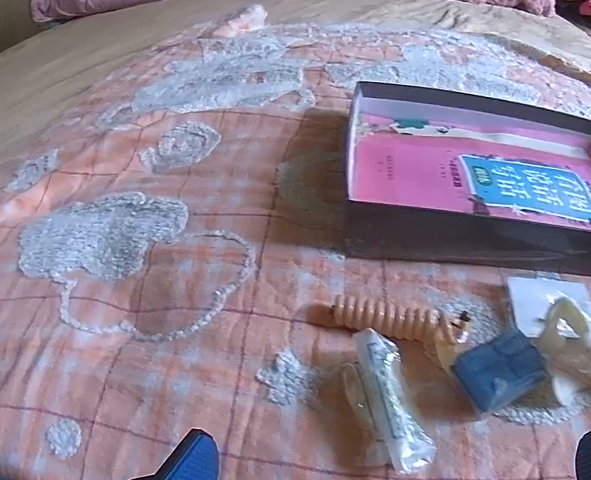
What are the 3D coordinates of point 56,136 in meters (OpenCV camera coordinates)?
(-0.283, -0.129, 0.447)

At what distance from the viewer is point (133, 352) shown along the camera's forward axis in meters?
0.230

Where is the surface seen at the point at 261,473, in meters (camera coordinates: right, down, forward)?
(-0.020, 0.104, 0.179)

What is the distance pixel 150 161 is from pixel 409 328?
285 millimetres

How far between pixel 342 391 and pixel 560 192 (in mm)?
268

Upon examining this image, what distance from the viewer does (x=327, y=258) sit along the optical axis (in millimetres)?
270

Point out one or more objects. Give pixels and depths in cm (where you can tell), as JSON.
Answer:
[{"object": "blue clip", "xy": [498, 372], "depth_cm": 18.6}, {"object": "dark box", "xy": [526, 251], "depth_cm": 25.0}, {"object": "orange spiral tie", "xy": [388, 322]}, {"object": "small clear bag", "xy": [392, 407]}, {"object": "orange blanket", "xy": [112, 304], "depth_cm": 25.9}]

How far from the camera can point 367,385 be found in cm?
19.1

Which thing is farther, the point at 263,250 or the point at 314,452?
the point at 263,250

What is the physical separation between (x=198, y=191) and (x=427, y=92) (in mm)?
249

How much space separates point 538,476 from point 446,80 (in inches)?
19.85

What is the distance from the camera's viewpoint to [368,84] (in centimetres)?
42.2

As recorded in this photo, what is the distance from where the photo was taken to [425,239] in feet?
0.840

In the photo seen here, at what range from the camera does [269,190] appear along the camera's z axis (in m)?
0.333

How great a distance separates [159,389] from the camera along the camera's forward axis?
8.37 inches

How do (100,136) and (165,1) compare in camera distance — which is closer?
(100,136)

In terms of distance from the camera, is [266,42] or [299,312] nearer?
[299,312]

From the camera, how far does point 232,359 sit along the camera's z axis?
8.76 inches
